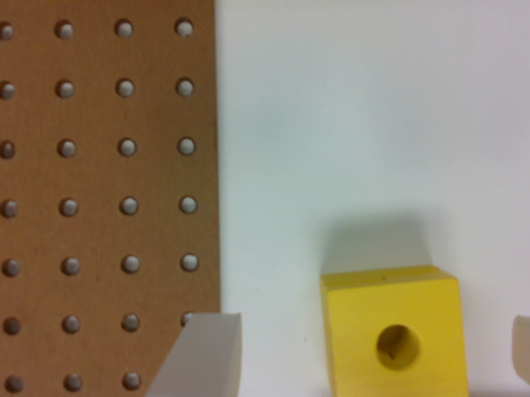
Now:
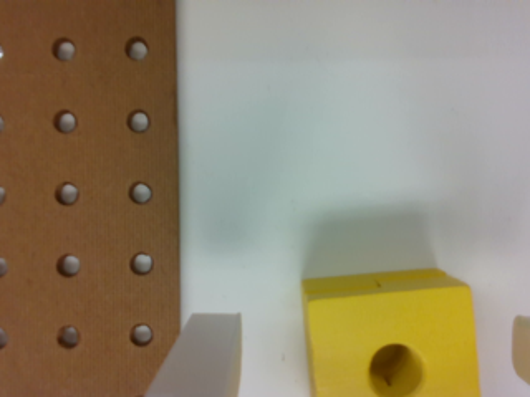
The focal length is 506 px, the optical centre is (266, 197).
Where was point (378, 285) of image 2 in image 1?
[383, 278]
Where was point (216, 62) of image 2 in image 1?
[248, 97]
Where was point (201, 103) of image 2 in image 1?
[236, 130]
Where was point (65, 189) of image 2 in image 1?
[127, 202]
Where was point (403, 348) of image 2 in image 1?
[404, 328]
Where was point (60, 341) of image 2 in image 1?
[123, 326]
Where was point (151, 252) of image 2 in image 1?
[197, 253]
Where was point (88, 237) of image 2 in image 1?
[146, 241]
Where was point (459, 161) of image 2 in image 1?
[449, 176]
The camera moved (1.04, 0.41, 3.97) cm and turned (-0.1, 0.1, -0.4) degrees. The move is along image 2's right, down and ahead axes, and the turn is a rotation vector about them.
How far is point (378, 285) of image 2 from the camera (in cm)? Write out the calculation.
Match in image 1: (383, 278)
Lens distortion: small
Corrected for the turn = (383, 278) rotated by (0.1, -0.1, 0.4) degrees = (381, 278)
Disparity in y = 278 - 285 = -7 px, too small to triangulate
Estimated depth ≈ 16.7 cm
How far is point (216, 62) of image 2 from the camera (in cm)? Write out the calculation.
Match in image 1: (248, 97)
Lens distortion: small
Corrected for the turn = (248, 97) rotated by (0.1, -0.1, 0.4) degrees = (248, 96)
Disparity in y = 96 - 62 = 34 px
Pixels from centre = 96 - 197 = -101 px
Depth = (focal length * move down - pixels from centre * move ahead) / disparity = (506 * 0.41 - (-101) * 3.97) / 34 = (207.46 - (-400.97)) / 34 = 608.43 / 34 = 17.9 cm
